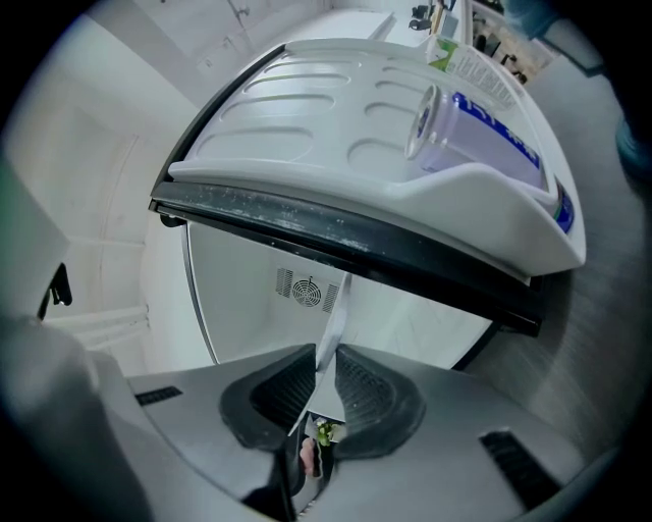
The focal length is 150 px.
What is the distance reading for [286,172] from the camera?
3.71 inches

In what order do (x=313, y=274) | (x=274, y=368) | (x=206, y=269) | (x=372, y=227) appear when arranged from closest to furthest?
(x=274, y=368) < (x=372, y=227) < (x=206, y=269) < (x=313, y=274)

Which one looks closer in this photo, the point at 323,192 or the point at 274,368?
the point at 274,368

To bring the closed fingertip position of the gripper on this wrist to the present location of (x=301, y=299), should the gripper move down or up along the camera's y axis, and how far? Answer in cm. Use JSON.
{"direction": "down", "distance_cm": 3.7}

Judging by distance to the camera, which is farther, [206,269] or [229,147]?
[206,269]

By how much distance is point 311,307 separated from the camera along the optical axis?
0.42 m

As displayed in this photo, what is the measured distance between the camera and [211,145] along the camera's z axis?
0.350ft

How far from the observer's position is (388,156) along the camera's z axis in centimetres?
8.9

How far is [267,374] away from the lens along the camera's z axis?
6.0cm

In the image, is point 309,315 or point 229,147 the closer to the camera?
point 229,147

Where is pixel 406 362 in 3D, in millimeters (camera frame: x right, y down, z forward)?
(42, 51, 68)

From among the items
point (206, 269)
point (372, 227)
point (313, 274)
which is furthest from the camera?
point (313, 274)

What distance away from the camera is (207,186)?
3.77 inches

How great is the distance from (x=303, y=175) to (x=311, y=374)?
137 mm

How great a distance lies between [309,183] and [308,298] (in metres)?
0.35

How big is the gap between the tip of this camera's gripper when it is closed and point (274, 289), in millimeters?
331

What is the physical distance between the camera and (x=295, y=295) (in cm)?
41.2

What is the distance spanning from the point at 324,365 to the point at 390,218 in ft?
0.36

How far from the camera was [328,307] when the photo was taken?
0.41m

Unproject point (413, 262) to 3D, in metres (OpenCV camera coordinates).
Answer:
(0.050, -0.002, 0.083)

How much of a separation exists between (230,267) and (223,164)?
200 millimetres

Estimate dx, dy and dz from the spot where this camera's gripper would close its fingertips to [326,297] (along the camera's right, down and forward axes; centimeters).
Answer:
(0.3, 2.8, 29.6)

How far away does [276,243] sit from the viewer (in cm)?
9.7

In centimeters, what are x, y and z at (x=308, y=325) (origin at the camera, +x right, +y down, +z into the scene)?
(-5.9, 17.6, 43.7)

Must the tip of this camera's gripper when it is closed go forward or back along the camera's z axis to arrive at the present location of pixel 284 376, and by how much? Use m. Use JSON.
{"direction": "back", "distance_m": 0.038}

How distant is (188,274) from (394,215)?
301 millimetres

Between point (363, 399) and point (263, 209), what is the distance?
0.13m
